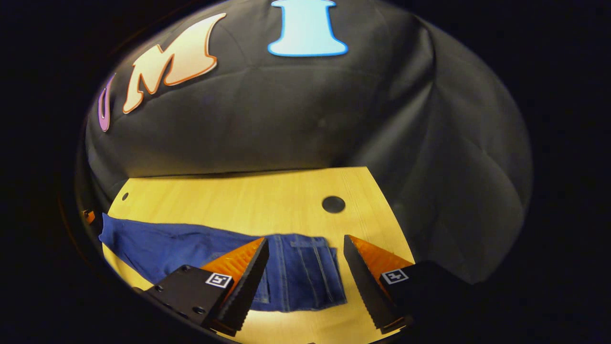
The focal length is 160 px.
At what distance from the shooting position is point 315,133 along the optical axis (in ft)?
1.128

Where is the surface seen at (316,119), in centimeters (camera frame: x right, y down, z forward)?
(2.1, -14.4, 32.1)

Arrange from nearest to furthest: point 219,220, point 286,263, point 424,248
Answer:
1. point 286,263
2. point 219,220
3. point 424,248

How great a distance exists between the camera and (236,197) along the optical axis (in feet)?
1.098

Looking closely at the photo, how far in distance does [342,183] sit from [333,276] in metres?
0.250

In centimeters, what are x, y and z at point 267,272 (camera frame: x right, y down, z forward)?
(-6.2, 17.1, 18.9)

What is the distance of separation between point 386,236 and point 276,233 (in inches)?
8.51

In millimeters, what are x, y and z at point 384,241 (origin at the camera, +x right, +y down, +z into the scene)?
(148, 142, 242)

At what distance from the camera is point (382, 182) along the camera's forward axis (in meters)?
0.470

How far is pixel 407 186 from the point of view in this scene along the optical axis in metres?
0.468

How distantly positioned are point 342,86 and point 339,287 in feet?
1.390

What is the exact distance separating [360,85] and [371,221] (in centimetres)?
33.3

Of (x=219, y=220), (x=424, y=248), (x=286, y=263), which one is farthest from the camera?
(x=424, y=248)

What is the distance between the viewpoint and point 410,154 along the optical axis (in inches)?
15.99

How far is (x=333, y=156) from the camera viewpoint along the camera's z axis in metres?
0.396

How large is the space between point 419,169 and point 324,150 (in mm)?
344

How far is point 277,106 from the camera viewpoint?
11.29 inches

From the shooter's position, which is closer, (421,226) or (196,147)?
(196,147)

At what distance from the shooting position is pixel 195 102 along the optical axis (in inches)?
9.21

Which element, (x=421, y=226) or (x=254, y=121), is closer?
(x=254, y=121)

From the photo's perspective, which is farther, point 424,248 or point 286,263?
point 424,248

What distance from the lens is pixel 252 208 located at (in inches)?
12.23

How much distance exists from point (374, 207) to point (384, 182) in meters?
0.201
